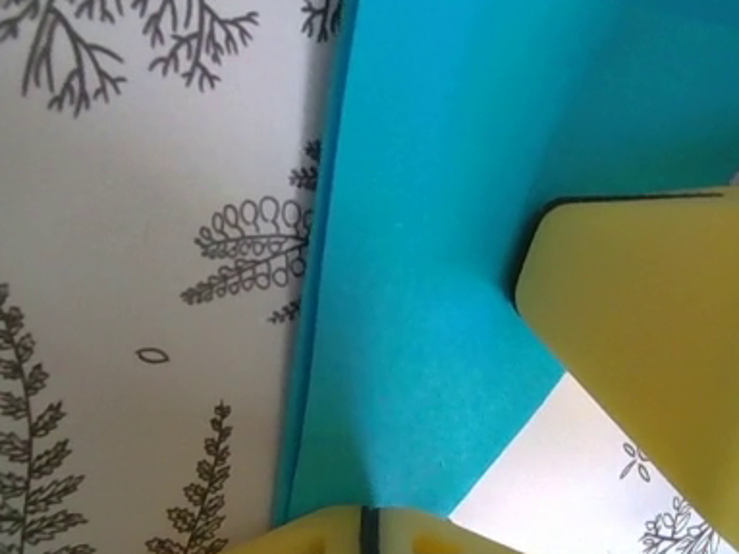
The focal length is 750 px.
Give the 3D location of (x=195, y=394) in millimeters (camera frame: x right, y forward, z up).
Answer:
(-18, 79, -12)

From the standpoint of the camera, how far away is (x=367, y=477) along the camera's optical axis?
9.3cm

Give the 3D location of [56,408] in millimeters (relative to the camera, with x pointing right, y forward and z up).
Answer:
(-30, 71, -13)

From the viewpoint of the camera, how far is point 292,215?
0.263ft

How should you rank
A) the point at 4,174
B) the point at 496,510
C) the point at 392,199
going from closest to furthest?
1. the point at 4,174
2. the point at 392,199
3. the point at 496,510

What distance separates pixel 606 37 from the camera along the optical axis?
0.322 ft

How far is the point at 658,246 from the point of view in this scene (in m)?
0.079

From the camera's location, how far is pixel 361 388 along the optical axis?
8.9cm

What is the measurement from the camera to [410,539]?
0.081 meters

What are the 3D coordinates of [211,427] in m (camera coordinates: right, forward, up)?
(-0.017, 0.081, -0.016)

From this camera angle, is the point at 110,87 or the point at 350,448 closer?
the point at 110,87

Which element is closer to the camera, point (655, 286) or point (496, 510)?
point (655, 286)

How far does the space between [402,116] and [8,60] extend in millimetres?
40

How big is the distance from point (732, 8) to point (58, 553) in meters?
0.115

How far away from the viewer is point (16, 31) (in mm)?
62

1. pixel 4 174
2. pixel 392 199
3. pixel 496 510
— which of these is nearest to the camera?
pixel 4 174

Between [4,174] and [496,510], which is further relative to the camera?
[496,510]

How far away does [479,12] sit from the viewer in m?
0.085

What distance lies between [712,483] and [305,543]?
0.135ft

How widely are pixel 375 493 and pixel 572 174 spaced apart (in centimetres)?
4.9

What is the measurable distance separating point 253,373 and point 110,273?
0.020 meters

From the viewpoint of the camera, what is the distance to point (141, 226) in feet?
0.235

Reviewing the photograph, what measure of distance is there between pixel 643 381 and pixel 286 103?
0.154ft
